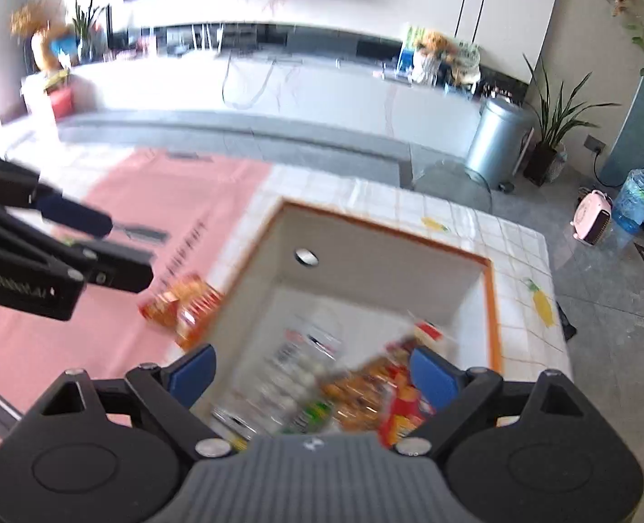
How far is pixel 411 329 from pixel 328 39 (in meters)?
1.82

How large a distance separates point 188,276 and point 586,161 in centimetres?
244.1

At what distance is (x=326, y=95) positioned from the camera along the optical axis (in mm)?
1577

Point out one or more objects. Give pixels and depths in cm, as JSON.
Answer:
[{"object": "orange-rimmed white bin", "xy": [492, 308], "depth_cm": 27.3}]

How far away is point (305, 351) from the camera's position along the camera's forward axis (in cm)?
34.2

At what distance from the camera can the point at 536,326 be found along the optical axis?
410mm

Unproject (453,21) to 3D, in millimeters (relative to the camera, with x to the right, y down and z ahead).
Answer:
(694, -1265, 1360)

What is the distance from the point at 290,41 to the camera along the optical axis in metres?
1.65

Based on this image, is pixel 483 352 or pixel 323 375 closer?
pixel 483 352

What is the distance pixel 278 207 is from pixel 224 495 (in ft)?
0.94

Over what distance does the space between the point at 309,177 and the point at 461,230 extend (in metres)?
0.27

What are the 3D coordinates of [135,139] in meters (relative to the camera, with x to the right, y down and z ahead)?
(-0.940, -0.626, 1.462)

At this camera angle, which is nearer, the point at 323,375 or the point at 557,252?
the point at 323,375

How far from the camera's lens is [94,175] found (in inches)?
20.37

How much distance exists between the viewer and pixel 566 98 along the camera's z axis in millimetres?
1421

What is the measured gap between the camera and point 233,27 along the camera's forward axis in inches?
61.73

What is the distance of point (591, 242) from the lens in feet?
4.21
